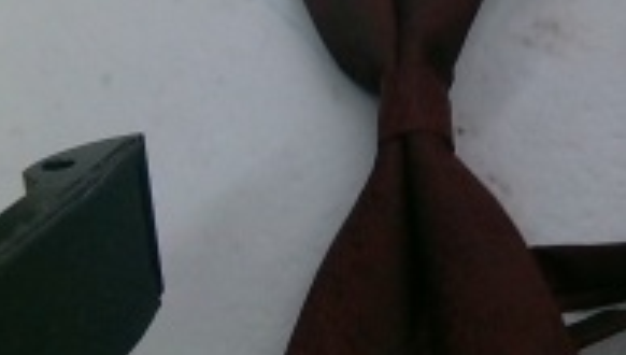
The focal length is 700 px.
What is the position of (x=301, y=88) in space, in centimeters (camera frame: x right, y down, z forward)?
(-0.2, -2.2, 17.7)

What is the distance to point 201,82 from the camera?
184mm

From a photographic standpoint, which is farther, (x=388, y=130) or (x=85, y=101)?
(x=85, y=101)

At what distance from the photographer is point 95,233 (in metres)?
0.083

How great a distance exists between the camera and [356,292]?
13.3 centimetres

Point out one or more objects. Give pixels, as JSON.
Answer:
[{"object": "bow tie", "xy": [421, 224]}]

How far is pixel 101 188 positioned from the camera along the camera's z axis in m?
0.083

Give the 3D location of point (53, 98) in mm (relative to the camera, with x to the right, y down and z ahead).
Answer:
(-67, -21, 194)

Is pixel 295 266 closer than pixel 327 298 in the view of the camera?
No

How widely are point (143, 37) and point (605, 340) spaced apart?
13.8 cm

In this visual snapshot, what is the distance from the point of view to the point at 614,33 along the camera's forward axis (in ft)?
0.528

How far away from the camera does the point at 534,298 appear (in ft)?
0.392

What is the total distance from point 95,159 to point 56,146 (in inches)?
4.17

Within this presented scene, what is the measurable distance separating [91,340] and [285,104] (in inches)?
4.04

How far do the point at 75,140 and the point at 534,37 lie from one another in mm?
118

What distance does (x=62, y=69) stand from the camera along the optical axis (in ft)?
0.645

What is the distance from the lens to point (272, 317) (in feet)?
0.519

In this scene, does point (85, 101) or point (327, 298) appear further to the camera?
point (85, 101)
